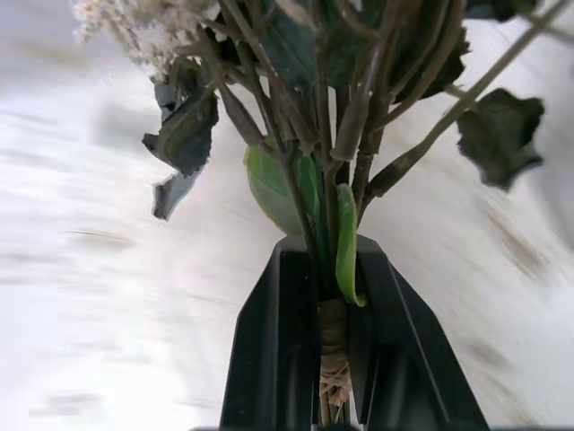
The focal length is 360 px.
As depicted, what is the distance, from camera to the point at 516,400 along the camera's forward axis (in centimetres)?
15.8

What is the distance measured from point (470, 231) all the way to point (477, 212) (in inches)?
0.41

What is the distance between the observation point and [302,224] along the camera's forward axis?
8.0 centimetres

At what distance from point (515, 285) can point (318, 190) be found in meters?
0.143

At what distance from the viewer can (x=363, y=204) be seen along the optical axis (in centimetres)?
8.4

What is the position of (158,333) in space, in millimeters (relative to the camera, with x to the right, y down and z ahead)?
(-60, 54, 165)

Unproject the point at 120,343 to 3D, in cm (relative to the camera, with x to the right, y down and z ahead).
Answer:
(-7.8, 5.9, 16.5)

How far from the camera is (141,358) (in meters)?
0.163

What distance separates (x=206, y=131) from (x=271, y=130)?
0.84 inches

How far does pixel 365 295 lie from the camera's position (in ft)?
0.231

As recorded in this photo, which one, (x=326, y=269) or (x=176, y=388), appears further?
(x=176, y=388)

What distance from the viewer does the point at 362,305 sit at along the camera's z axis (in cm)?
6.9

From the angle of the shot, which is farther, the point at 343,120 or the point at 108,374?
the point at 108,374

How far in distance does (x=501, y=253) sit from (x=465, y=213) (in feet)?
0.085

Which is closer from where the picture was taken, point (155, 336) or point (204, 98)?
point (204, 98)

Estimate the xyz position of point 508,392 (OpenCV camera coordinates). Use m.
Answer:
(0.101, 0.080, 0.159)

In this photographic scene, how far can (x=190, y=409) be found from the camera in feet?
0.520

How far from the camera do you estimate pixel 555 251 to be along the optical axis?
0.566ft

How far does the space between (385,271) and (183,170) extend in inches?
2.39

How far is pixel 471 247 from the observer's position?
0.173 m

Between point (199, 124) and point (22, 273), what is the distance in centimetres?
14.4
